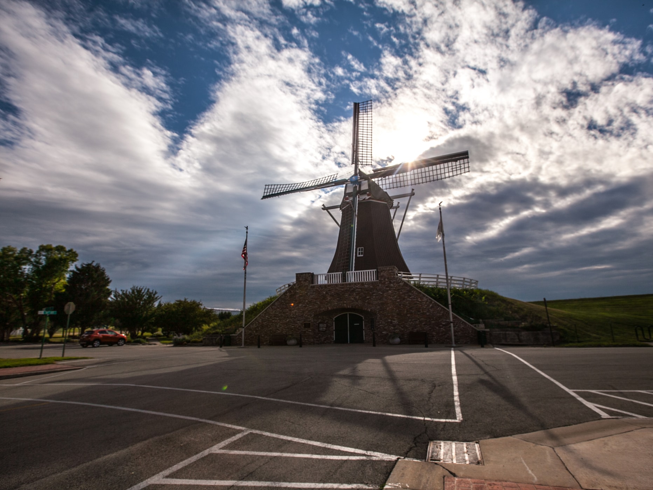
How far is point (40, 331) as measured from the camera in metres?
48.7

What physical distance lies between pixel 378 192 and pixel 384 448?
2916 centimetres

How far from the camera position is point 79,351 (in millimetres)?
27497

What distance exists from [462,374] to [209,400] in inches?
285

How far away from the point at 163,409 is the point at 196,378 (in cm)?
406

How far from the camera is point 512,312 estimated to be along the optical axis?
2414 cm

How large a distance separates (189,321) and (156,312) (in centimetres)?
549

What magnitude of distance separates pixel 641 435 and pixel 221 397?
27.1ft

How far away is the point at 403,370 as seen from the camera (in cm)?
1111

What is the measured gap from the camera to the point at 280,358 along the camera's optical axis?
54.6 feet

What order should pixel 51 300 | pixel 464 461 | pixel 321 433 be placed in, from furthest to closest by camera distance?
pixel 51 300 > pixel 321 433 > pixel 464 461

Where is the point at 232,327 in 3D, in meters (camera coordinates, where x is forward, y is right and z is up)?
(31.65, -8.80, -7.81)

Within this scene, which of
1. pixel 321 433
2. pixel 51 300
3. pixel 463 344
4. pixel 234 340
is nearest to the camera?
pixel 321 433

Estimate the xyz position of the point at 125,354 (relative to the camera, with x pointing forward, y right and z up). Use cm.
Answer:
(2260, -1331, -732)

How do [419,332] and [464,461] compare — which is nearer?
[464,461]

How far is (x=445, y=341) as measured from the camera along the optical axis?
72.9 feet

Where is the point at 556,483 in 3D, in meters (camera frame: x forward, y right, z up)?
(3.53, 2.53, -2.62)

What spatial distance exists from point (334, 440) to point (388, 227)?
27379mm

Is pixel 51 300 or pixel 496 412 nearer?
pixel 496 412

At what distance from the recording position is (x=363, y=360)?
14111 mm

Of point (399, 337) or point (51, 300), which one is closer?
point (399, 337)

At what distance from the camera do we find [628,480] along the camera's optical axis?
347 cm

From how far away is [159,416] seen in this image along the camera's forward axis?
274 inches
